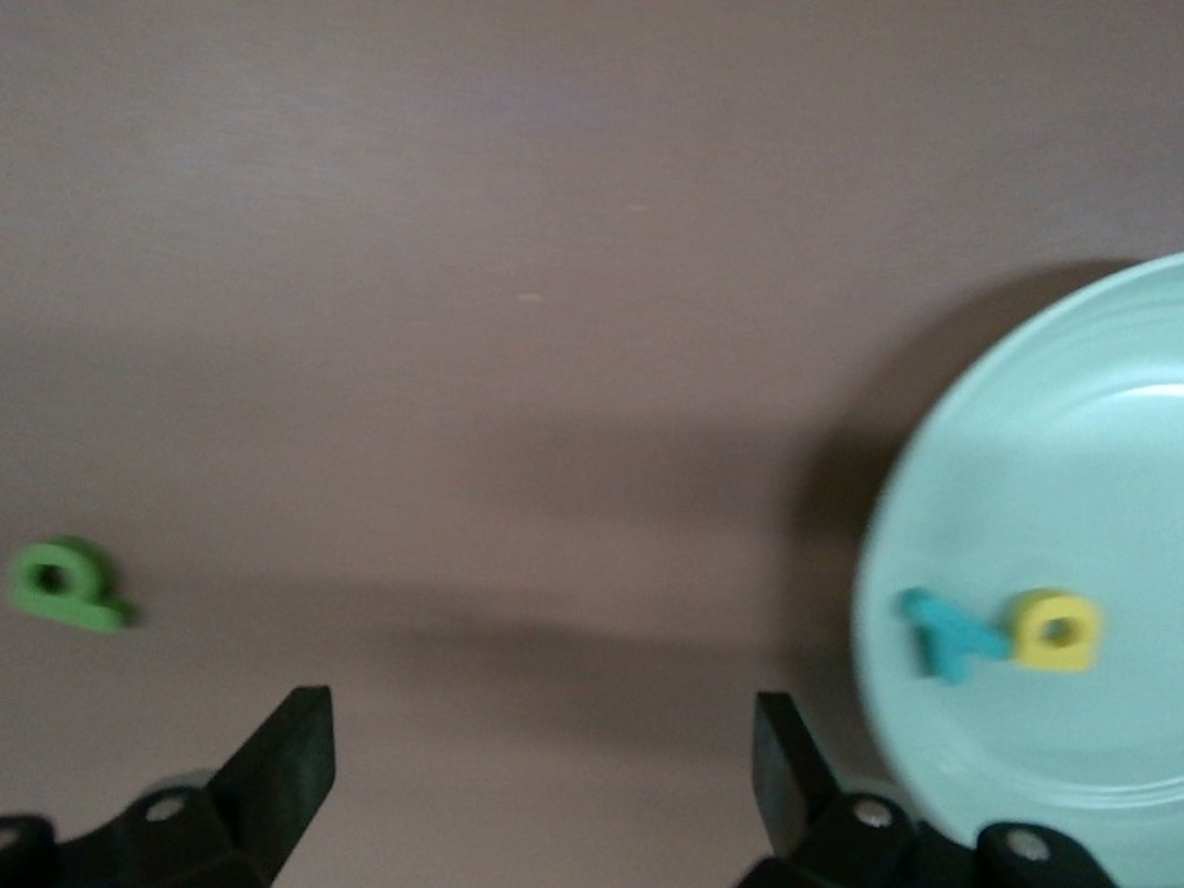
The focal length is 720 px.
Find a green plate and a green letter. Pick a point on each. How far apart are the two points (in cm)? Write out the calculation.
Green plate: pixel (1036, 428), depth ≈ 21.2 cm
Green letter: pixel (69, 587), depth ≈ 22.0 cm
Difference in the image plane ≈ 29.9 cm
Depth difference = 22.0 - 21.2 = 0.8 cm
Distance = √(difference in the image plane² + depth difference²) = √(29.9² + 0.8²) = 29.9 cm
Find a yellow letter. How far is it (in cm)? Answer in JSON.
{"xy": [1059, 631], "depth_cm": 22.3}
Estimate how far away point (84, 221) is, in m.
0.203
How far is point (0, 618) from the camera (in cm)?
22.5
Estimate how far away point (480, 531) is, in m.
0.222
